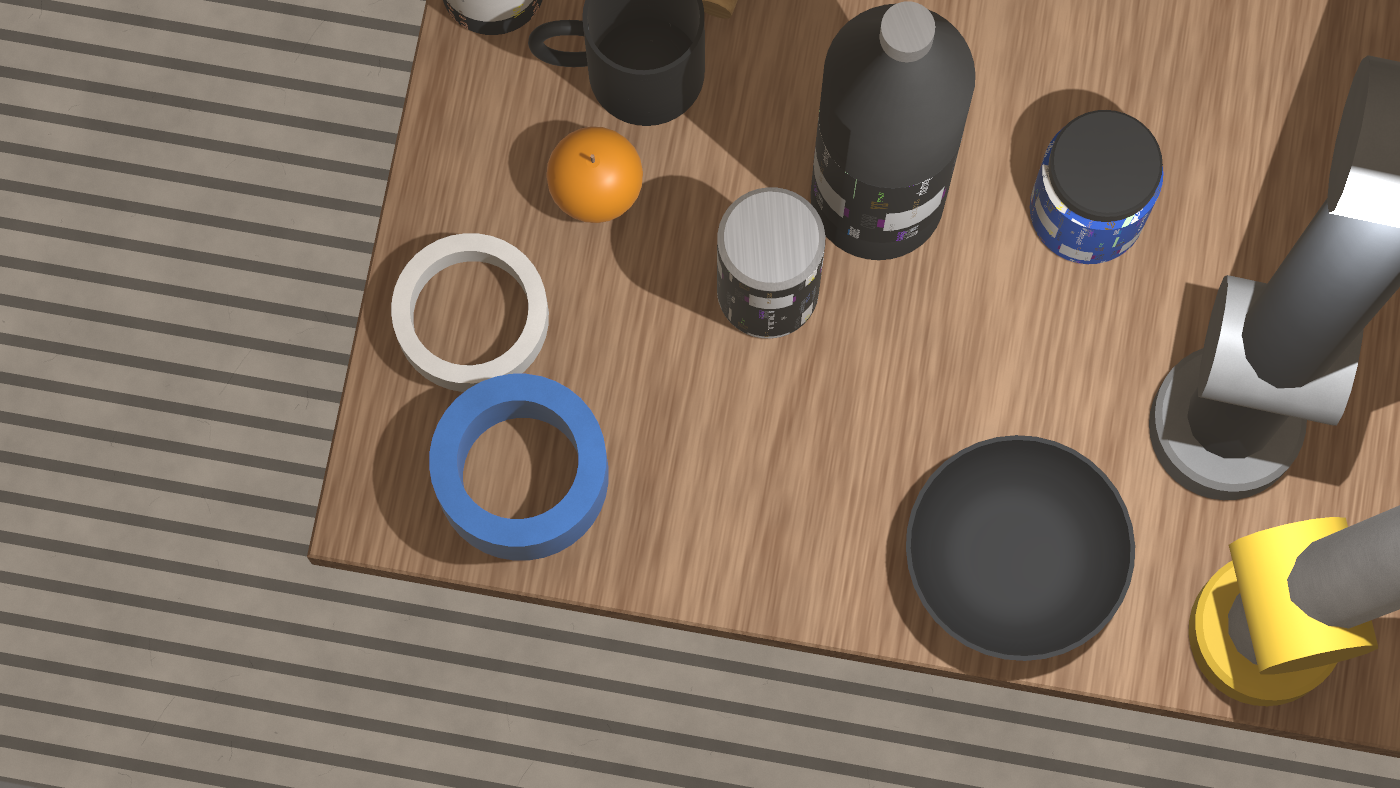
* **the jar seen at <1096, 187> camera distance:** 1.86 m
* **width (the jar seen at <1096, 187>):** 0.08 m
* **width across the bowl:** 0.14 m
* **the roll of tape seen at <450, 256> est. width:** 0.10 m
